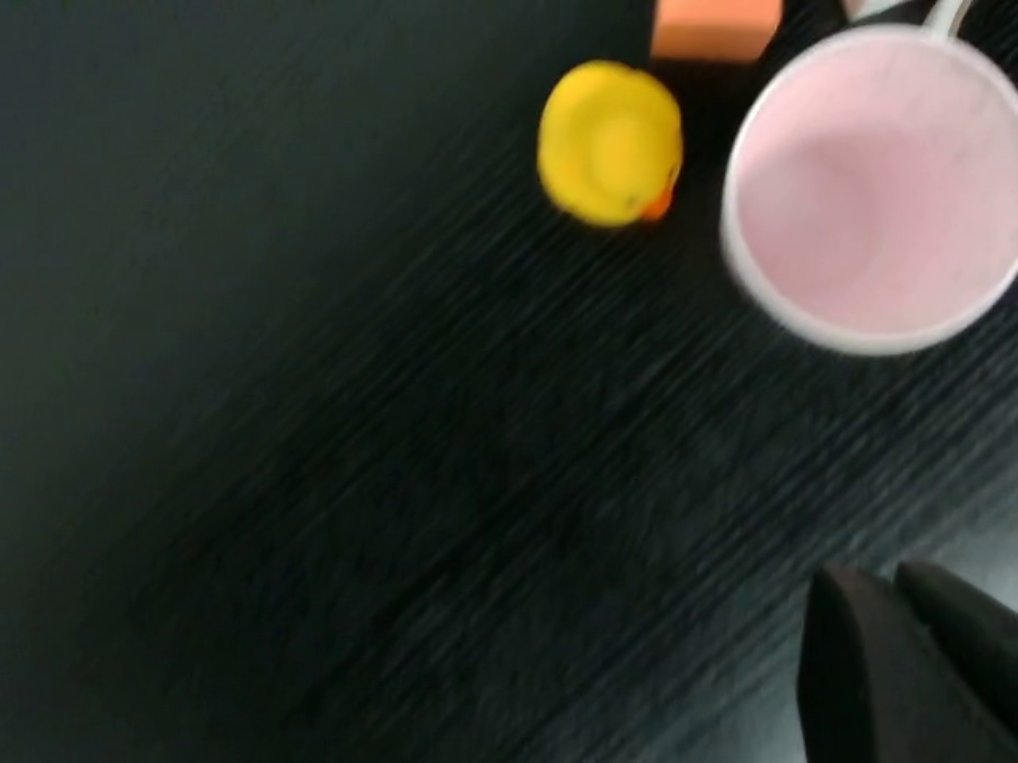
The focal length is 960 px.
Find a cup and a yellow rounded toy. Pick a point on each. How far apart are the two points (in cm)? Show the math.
Cup: pixel (870, 197), depth ≈ 31.3 cm
Yellow rounded toy: pixel (610, 139), depth ≈ 31.5 cm
Difference across the image ≈ 8.6 cm
Depth difference = 31.5 - 31.3 = 0.2 cm
Distance = √(difference across the image² + depth difference²) = √(8.6² + 0.2²) = 8.6 cm
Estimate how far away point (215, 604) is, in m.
0.334
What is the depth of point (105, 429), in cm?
33.8
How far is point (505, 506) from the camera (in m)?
0.327
